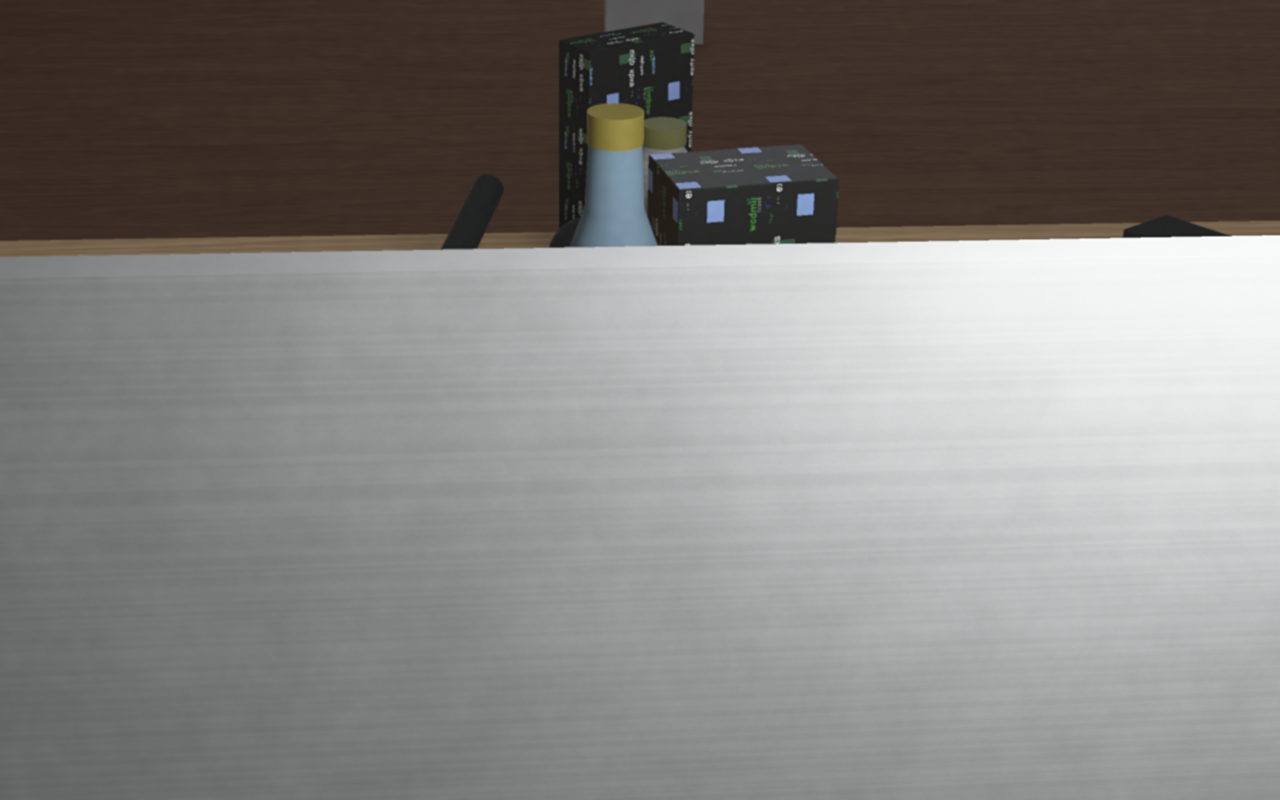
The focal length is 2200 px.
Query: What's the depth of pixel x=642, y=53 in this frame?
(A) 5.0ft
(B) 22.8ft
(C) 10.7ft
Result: A
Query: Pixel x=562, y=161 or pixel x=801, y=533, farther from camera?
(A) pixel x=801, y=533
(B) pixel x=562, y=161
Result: B
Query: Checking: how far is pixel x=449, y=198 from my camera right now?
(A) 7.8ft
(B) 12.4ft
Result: B
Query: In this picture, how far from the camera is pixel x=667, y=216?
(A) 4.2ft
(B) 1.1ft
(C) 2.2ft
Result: A
